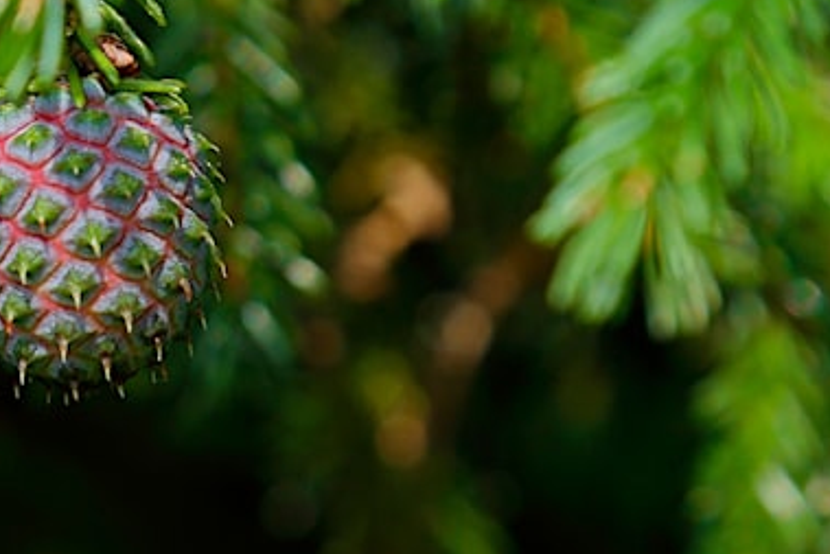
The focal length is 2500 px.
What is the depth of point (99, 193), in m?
0.282
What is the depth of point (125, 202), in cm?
28.3
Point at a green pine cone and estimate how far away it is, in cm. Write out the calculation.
Location: (77, 233)
Edges: (71, 393), (86, 84)
Size in pixels = sqrt((86 - 71)^2 + (393 - 84)^2) = 309 px
Real size: about 3.5 cm
Depth = focal length * real size / size in pixels = 2500 * 3.5 / 309 = 28.3 cm
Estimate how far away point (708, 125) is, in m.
0.263
